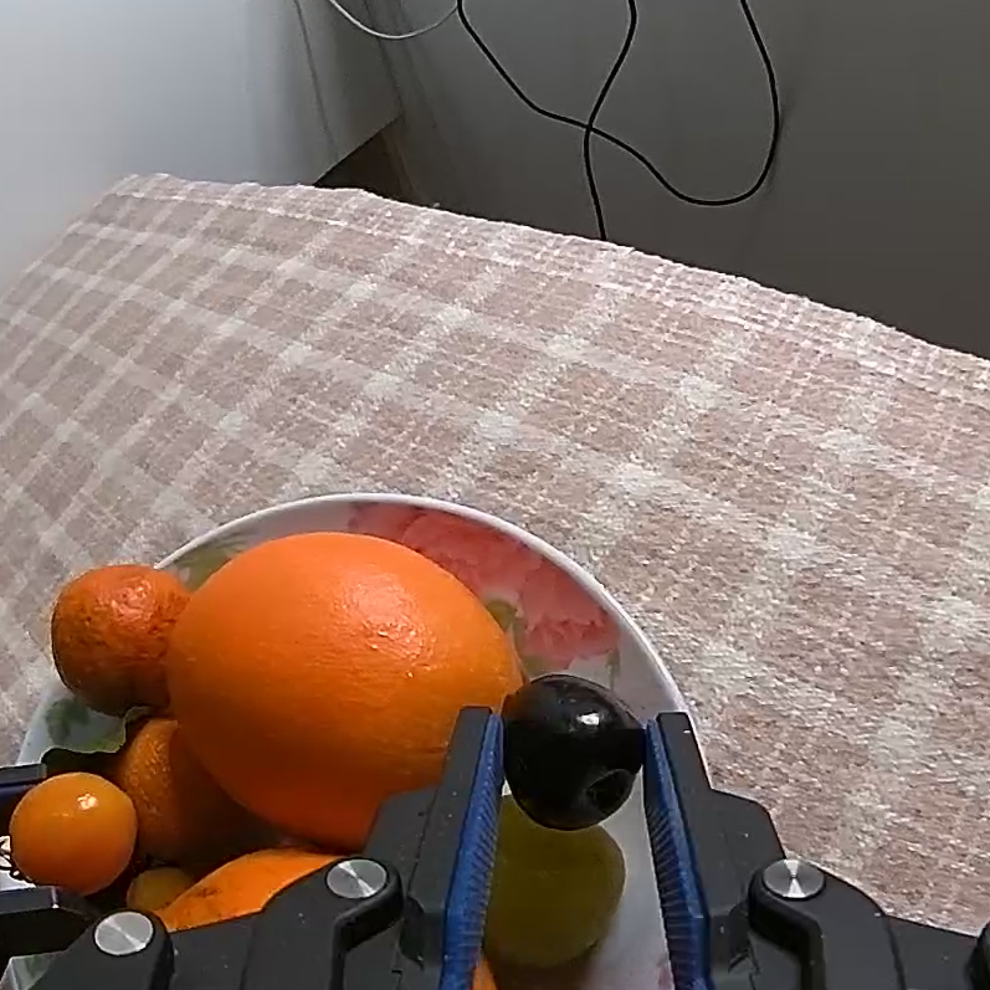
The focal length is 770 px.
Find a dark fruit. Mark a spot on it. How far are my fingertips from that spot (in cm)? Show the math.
Where the fingertips would meet: pixel (572, 750), depth: about 12.9 cm
Dark fruit: pixel (569, 733), depth: about 11.7 cm
Ahead = object depth - fingertip depth = 11.7 - 12.9 = -1.2 cm
Right of the fingertips: about -0.1 cm
Down from the fingertips: about -0.6 cm
Total distance = sqrt(ahead^2 + right^2 + down^2) = sqrt((-1.2)^2 + (-0.1)^2 + (-0.6)^2) = 1.3 cm
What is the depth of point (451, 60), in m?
0.56
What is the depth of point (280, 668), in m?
0.13
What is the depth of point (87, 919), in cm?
11.1
